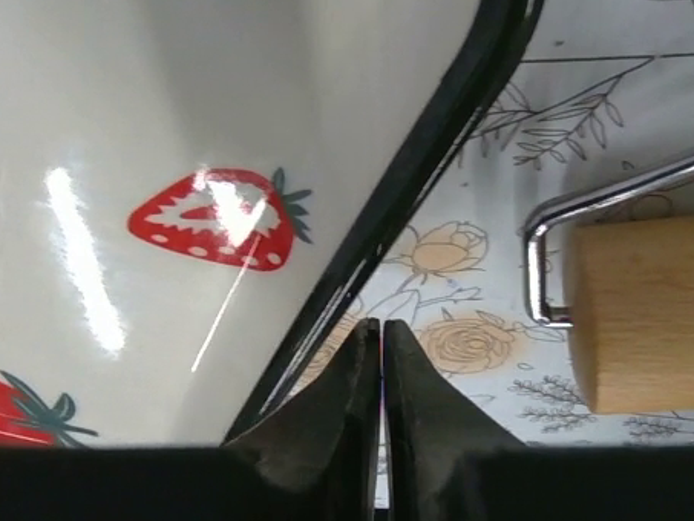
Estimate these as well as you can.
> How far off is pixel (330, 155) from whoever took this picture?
approximately 5.3 in
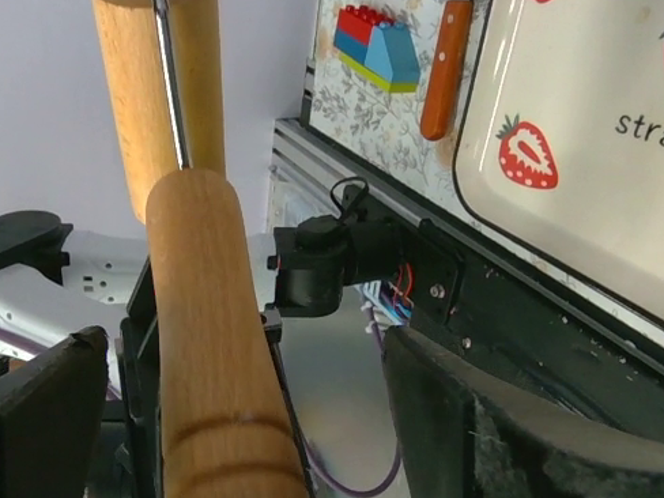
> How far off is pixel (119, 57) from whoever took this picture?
approximately 6.8 in
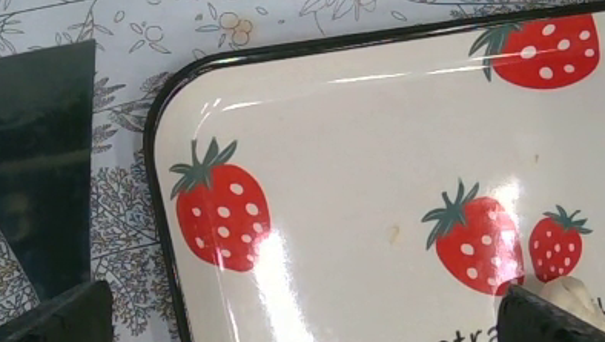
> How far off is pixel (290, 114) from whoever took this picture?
approximately 12.9 in
